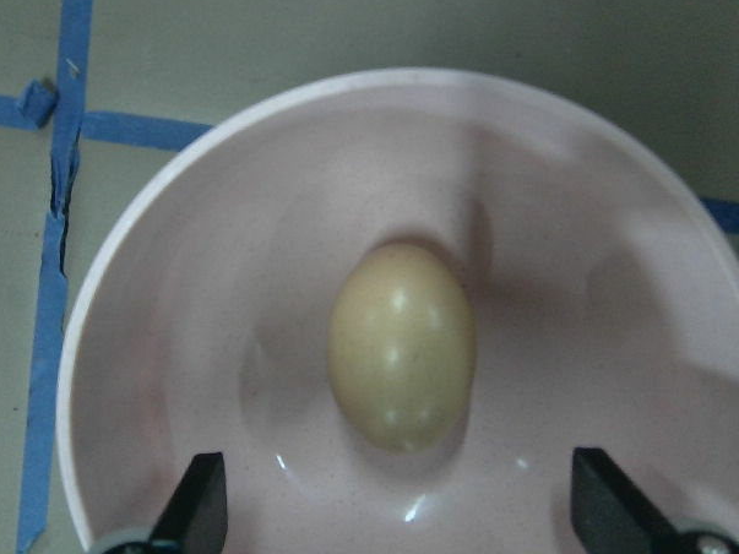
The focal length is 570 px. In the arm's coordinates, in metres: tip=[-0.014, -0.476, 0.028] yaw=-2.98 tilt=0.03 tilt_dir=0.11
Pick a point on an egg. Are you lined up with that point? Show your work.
Egg: at (402, 346)
Spot straight below the gripper: (390, 424)
Gap right in the picture ≈ 0.002 m
Gap up in the picture ≈ 0.035 m
Picture right, in the arm's axes = (cos(yaw), sin(yaw)) = (cos(-2.98), sin(-2.98)) = (-0.987, -0.161)
Picture up, in the arm's axes = (-sin(yaw), cos(yaw)) = (0.161, -0.987)
Move = gap right × picture right + gap up × picture up = 0.002 × (-0.987, -0.161) + 0.035 × (0.161, -0.987) = (0.004, -0.035) m
Target = tip + move = (-0.014, -0.476) + (0.004, -0.035) = (-0.010, -0.511) m
Distance to move = √(0.004² + (-0.035)²) = 0.035 m
Lined up (within 0.02 m)? 0.035 ≥ 0.02, so no
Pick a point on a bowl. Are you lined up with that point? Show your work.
Bowl: at (114, 322)
Spot straight below the gripper: (390, 424)
Gap right in the picture ≈ -0.064 m
Gap up in the picture ≈ 0.047 m
Picture right, in the arm's axes = (cos(yaw), sin(yaw)) = (cos(-2.98), sin(-2.98)) = (-0.987, -0.161)
Picture up, in the arm's axes = (-sin(yaw), cos(yaw)) = (0.161, -0.987)
Move = gap right × picture right + gap up × picture up = -0.064 × (-0.987, -0.161) + 0.047 × (0.161, -0.987) = (0.071, -0.036) m
Target = tip + move = (-0.014, -0.476) + (0.071, -0.036) = (0.057, -0.512) m
Distance to move = √(0.071² + (-0.036)²) = 0.080 m
Lined up (within 0.02 m)? 0.080 ≥ 0.02, so no
